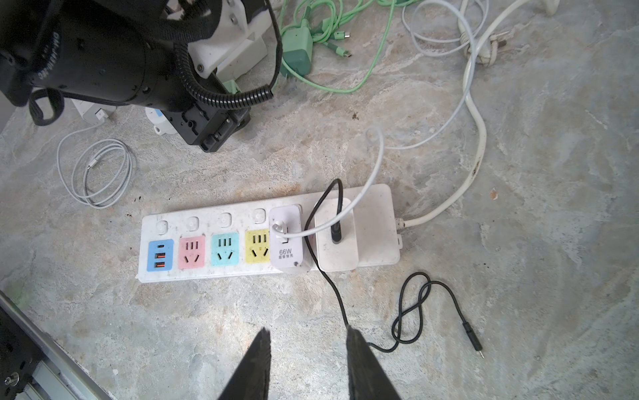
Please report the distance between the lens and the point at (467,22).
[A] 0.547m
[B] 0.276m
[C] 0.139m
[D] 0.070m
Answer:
B
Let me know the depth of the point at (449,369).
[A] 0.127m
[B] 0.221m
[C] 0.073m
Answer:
B
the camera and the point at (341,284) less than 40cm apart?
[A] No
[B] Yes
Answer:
B
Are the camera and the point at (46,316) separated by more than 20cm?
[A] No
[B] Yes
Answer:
B
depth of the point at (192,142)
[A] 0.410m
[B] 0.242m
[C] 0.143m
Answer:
B
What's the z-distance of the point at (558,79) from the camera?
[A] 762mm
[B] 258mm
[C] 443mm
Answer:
B
